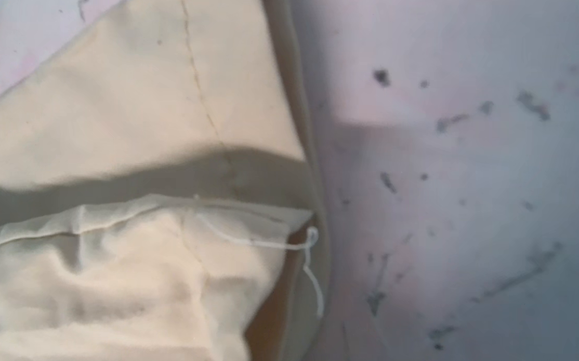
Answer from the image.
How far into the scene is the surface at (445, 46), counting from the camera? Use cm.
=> About 7cm
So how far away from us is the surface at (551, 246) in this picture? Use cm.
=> About 7cm
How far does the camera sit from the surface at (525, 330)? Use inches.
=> About 3in
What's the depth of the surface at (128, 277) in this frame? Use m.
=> About 0.09m
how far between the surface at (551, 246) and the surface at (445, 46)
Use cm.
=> About 4cm
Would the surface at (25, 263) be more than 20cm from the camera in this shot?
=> No
